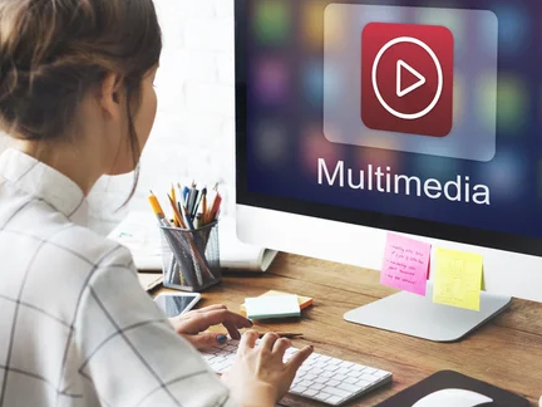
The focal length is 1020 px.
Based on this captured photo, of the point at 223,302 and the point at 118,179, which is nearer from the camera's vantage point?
the point at 223,302

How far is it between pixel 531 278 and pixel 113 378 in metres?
0.61

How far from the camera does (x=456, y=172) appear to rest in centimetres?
136

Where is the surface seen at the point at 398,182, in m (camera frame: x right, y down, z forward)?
(0.18, -0.03, 1.42)

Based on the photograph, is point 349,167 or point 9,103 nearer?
point 9,103

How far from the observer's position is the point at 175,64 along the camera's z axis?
2.28 meters

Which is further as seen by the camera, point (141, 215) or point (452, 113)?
point (141, 215)

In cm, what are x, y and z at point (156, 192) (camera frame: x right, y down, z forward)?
(-27, -2, 240)

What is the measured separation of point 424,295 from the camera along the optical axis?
1527mm

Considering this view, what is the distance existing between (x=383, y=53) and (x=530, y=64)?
22cm

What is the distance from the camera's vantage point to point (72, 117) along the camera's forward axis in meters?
1.10

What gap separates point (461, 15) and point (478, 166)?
197mm

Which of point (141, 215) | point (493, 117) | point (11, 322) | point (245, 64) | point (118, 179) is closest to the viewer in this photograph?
point (11, 322)

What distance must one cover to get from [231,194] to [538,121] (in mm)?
1065

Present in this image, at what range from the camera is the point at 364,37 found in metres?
1.41

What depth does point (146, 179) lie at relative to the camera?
243cm

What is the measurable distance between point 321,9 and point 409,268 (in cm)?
39

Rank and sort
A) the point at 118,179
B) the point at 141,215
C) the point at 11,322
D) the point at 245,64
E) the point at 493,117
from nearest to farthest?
the point at 11,322 < the point at 493,117 < the point at 245,64 < the point at 141,215 < the point at 118,179

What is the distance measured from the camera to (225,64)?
7.19 ft

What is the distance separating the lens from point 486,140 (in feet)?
4.32

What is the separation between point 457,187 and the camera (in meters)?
1.36

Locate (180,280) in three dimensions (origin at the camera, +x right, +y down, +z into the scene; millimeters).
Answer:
(-146, 124, 1649)

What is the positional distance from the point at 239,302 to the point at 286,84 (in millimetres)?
343
